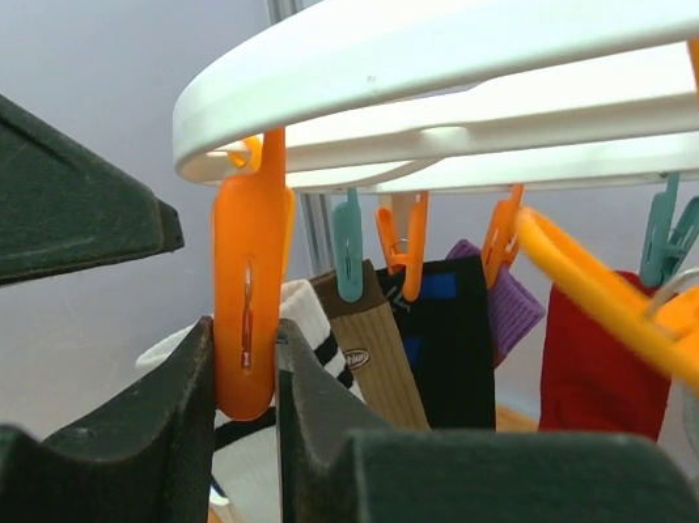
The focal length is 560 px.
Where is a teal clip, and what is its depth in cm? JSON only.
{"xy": [348, 280], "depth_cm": 31.1}
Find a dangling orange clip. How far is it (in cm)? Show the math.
Location: (251, 198)
Edge pixels: (215, 274), (282, 274)
Size in the image = 282 - 215 = 67 px
True size ≈ 1.5 cm
Depth = focal length * true size / size in the image = 560 * 1.5 / 67 = 12.5 cm
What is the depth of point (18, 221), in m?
0.102
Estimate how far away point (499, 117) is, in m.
0.157
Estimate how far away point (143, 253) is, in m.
0.108
